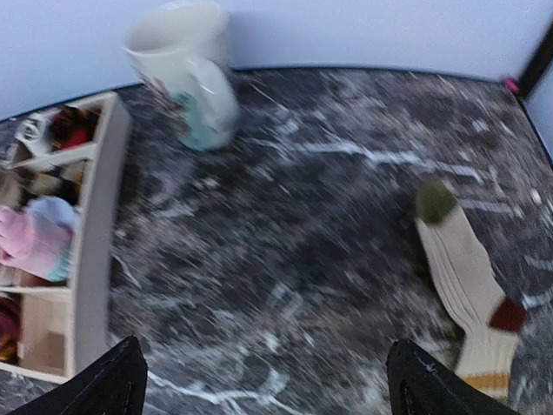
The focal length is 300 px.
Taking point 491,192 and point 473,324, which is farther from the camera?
point 491,192

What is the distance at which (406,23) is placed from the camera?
0.321 metres

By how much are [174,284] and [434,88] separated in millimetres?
404

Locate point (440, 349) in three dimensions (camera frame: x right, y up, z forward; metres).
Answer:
(0.146, -0.125, 0.216)

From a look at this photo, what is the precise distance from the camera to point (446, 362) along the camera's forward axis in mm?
210

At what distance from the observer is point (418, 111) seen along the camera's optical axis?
334 millimetres

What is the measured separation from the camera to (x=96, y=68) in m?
0.366

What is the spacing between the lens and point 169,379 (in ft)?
0.708

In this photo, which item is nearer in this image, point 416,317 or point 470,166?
point 416,317

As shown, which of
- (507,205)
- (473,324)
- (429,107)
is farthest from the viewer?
(429,107)

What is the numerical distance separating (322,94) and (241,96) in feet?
0.330

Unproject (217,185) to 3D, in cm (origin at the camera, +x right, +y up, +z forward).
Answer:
(-5.9, 2.2, 29.7)

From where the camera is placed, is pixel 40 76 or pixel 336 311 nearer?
pixel 336 311

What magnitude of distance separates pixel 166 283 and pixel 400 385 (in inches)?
8.77

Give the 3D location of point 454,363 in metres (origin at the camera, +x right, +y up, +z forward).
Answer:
(0.159, -0.138, 0.209)

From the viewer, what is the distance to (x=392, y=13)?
310 mm

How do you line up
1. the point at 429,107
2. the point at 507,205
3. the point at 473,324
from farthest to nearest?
the point at 429,107
the point at 507,205
the point at 473,324

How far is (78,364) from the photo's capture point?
0.178m

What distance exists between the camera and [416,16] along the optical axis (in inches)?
12.13

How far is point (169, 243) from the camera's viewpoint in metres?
0.272

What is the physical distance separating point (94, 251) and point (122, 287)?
44mm

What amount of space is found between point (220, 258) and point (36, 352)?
21.5 centimetres

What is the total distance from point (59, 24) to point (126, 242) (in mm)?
329
